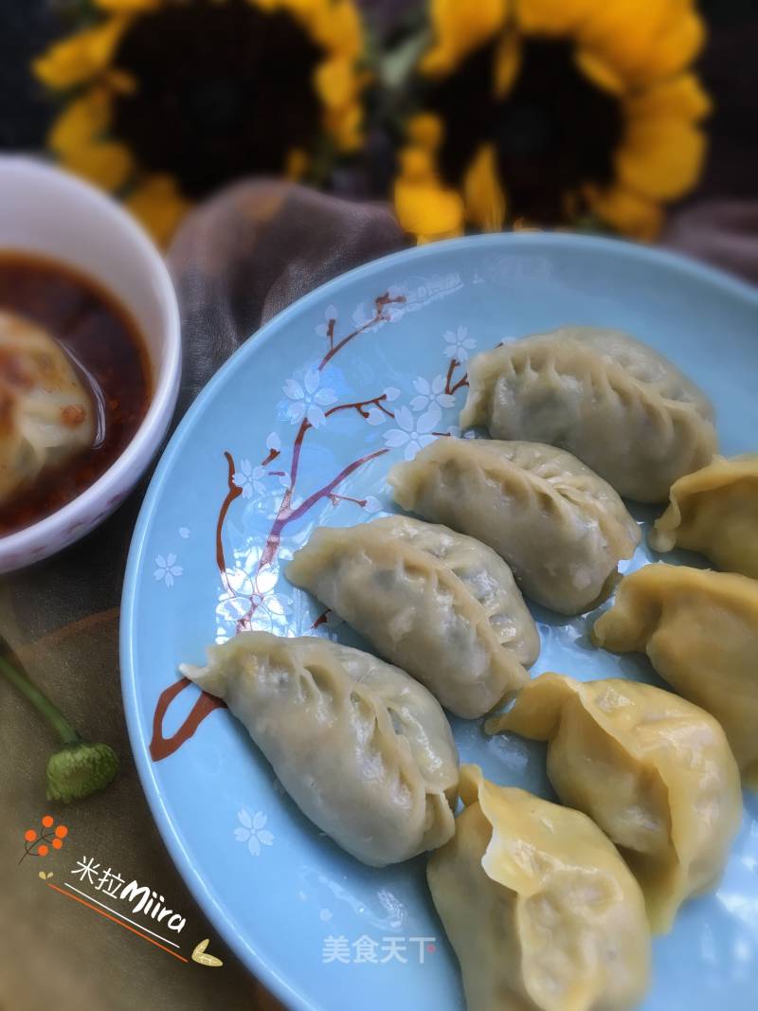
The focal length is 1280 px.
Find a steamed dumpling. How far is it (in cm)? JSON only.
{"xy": [343, 739], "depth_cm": 33.2}
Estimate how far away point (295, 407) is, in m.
0.381
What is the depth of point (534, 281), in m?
0.403
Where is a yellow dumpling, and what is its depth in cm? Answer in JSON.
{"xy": [640, 776], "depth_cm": 33.6}
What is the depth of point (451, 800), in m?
0.338
